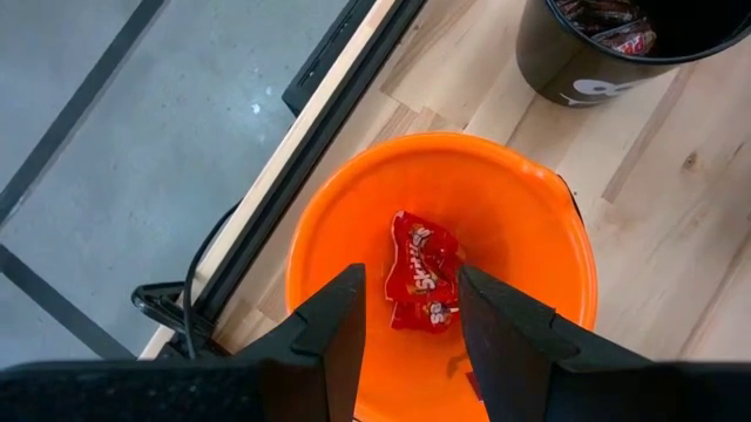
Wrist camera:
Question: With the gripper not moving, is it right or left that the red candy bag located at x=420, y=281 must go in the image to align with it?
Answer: Left.

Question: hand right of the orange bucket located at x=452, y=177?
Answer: No.

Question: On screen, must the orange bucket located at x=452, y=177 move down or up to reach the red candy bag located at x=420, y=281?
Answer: Down.

